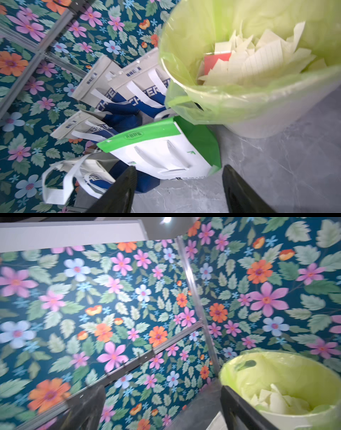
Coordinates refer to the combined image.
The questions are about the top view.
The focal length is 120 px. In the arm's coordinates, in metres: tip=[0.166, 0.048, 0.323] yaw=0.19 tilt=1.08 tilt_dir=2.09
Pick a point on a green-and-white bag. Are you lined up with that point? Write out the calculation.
Green-and-white bag: pixel (158, 153)
Spot straight below the gripper: (236, 177)
Error right in the picture: about -0.109 m
Error up in the picture: about 0.036 m
Picture right, in the arm's axes = (cos(yaw), sin(yaw)) = (cos(0.19), sin(0.19)) = (0.982, 0.189)
Picture up, in the arm's axes = (-sin(yaw), cos(yaw)) = (-0.189, 0.982)
Move = error right * picture right + error up * picture up = -0.109 * (0.982, 0.189) + 0.036 * (-0.189, 0.982) = (-0.114, 0.015) m
New position = tip + move = (0.166, 0.048) + (-0.114, 0.015) = (0.052, 0.063) m
Distance to move = sqrt((-0.114)^2 + 0.015^2) = 0.115 m
Lined up (within 0.02 m)? 0.115 >= 0.02, so no
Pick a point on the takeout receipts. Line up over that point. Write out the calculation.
Takeout receipts: pixel (249, 64)
Spot straight below the gripper: (236, 177)
Error right in the picture: about 0.091 m
Error up in the picture: about 0.189 m
Picture right, in the arm's axes = (cos(yaw), sin(yaw)) = (cos(0.19), sin(0.19)) = (0.982, 0.189)
Picture up, in the arm's axes = (-sin(yaw), cos(yaw)) = (-0.189, 0.982)
Move = error right * picture right + error up * picture up = 0.091 * (0.982, 0.189) + 0.189 * (-0.189, 0.982) = (0.054, 0.203) m
New position = tip + move = (0.166, 0.048) + (0.054, 0.203) = (0.220, 0.251) m
Distance to move = sqrt(0.054^2 + 0.203^2) = 0.210 m
Lined up to begin with (within 0.02 m)? 0.210 >= 0.02, so no
